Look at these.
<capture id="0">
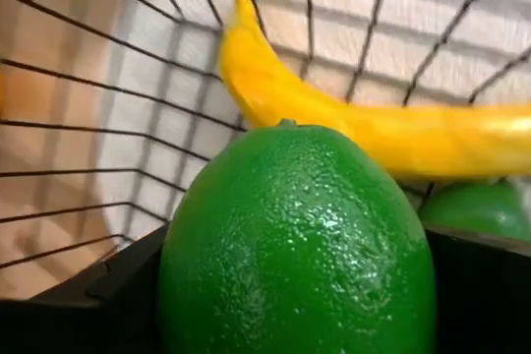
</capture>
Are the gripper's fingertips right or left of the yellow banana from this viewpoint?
left

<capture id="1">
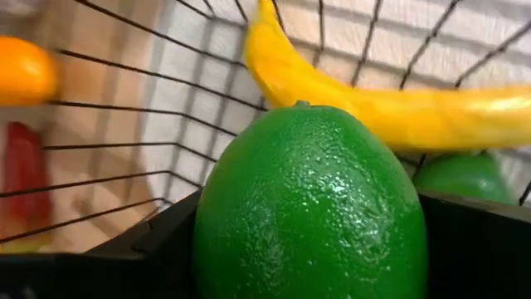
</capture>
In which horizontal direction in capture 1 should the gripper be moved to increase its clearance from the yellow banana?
left

